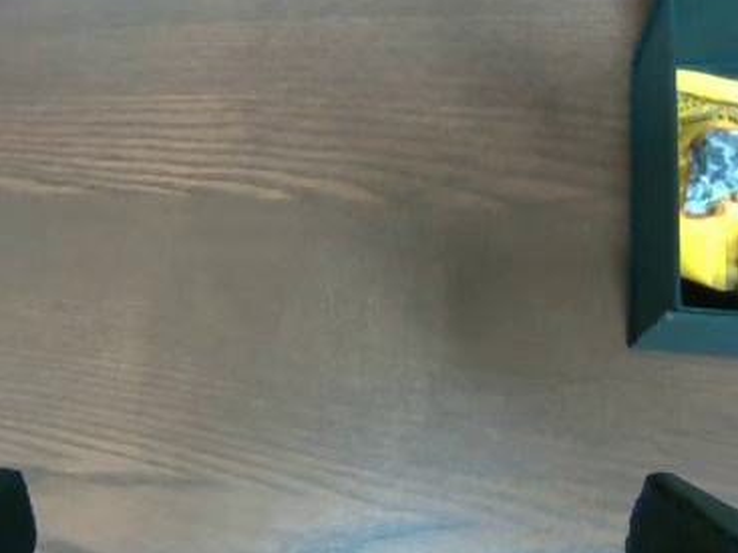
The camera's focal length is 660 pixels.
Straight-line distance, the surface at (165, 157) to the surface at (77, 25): six inches.
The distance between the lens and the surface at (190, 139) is eighteen inches.
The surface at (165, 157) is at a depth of eighteen inches.
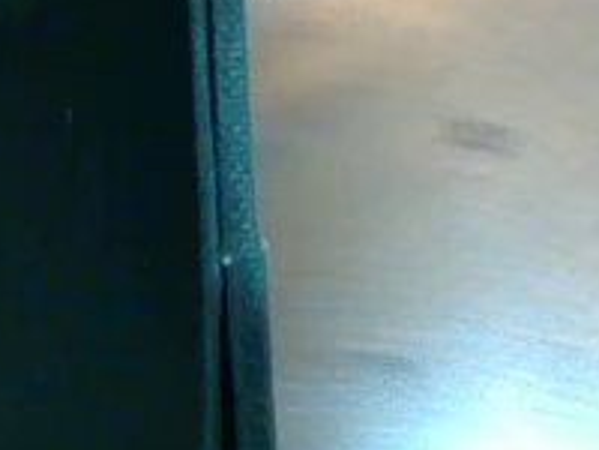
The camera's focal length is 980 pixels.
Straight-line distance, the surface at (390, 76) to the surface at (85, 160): two inches.
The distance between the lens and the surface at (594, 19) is six inches.
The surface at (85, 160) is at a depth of six inches.
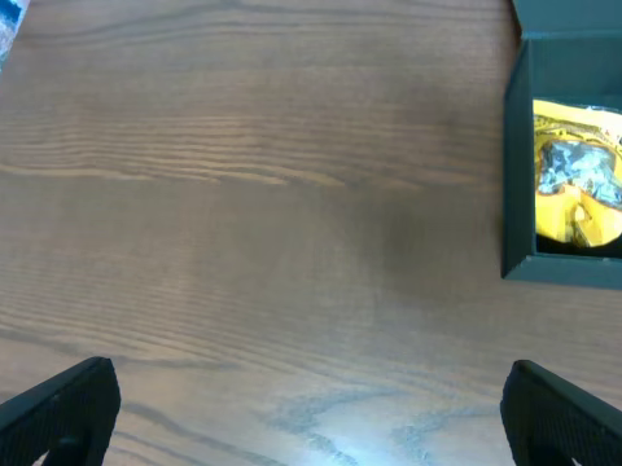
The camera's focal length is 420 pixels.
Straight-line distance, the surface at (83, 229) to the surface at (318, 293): eleven inches.
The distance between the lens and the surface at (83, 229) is eighteen inches.
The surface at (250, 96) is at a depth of nineteen inches.
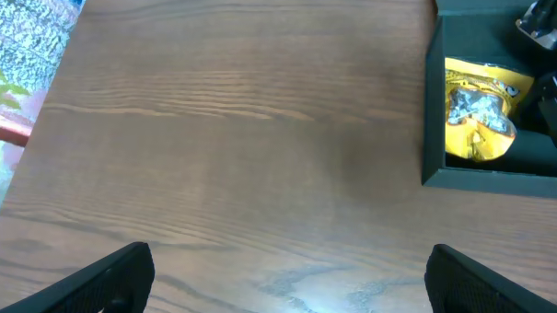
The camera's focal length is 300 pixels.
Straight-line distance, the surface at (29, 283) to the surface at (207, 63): seventeen inches.
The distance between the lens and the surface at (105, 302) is three inches.
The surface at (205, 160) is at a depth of seventeen inches.
